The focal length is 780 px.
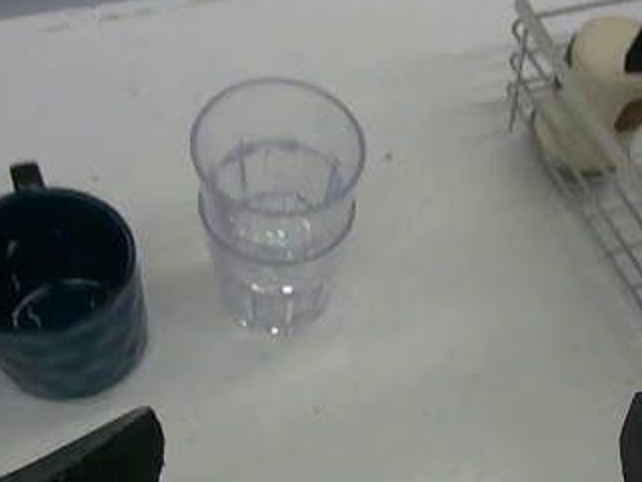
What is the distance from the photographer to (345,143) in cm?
40.8

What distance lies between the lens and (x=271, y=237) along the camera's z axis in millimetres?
384

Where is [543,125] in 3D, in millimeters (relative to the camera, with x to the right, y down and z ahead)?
(157, -82, 547)

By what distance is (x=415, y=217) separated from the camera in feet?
1.769

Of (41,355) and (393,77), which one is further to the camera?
(393,77)

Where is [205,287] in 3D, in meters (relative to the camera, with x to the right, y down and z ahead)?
(-0.070, 0.029, 0.497)

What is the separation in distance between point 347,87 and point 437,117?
0.072 meters

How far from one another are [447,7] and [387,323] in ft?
1.034

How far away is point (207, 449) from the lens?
435 mm

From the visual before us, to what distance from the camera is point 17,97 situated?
0.578m

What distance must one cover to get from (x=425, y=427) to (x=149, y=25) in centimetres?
37.5

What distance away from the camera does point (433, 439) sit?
0.444 metres

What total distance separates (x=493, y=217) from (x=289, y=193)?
162 mm

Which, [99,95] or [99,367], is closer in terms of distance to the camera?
[99,367]

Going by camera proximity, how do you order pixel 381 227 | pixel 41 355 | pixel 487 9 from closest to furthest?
pixel 41 355, pixel 381 227, pixel 487 9

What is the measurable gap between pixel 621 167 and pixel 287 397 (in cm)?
23.6

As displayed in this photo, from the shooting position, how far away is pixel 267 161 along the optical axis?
1.451ft

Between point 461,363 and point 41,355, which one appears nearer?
point 41,355

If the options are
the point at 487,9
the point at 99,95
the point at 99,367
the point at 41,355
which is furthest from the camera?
the point at 487,9

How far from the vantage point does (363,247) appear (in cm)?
52.2

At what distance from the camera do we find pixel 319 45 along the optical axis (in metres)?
0.633

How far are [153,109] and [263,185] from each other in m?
0.162

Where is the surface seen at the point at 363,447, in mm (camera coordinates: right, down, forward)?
(24, 118, 440)
